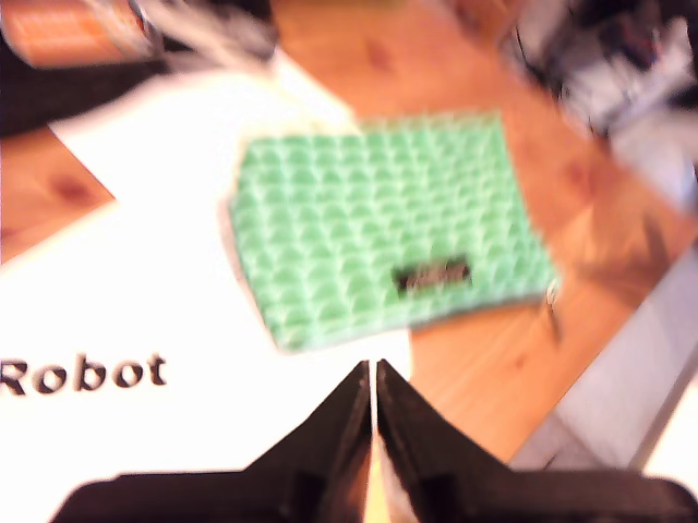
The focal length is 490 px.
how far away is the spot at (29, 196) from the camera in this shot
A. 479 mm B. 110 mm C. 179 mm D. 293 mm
D. 293 mm
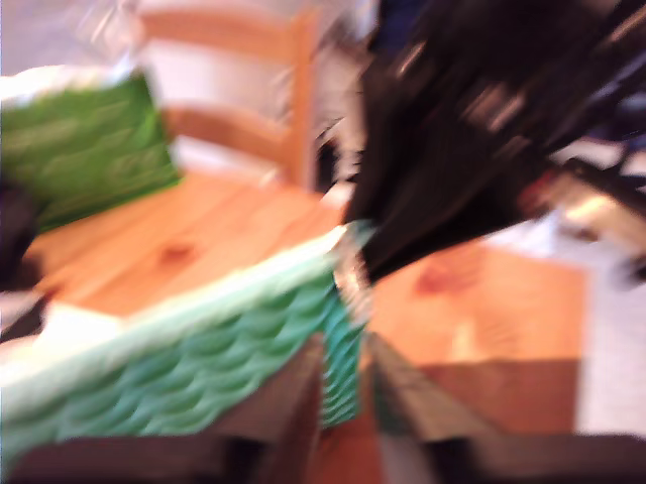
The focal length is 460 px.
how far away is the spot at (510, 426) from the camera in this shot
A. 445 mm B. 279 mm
B. 279 mm
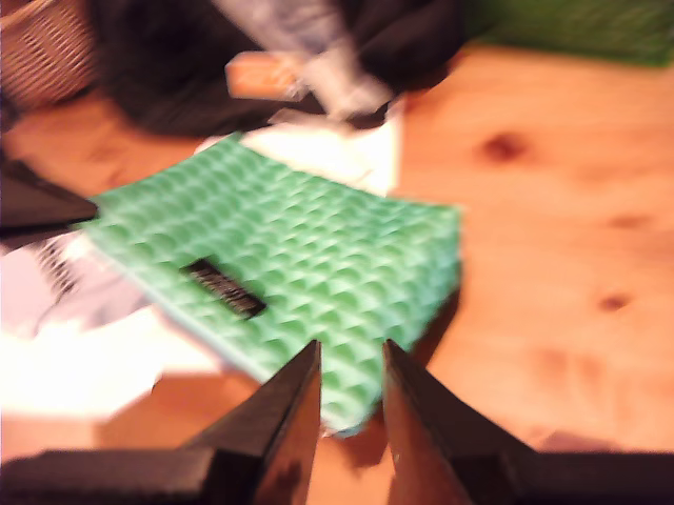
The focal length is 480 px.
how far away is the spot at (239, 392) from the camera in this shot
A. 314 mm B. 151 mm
A. 314 mm
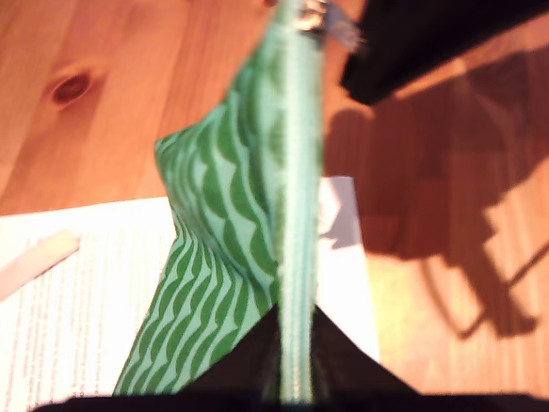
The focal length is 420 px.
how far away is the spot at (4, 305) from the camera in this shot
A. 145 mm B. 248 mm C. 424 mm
B. 248 mm
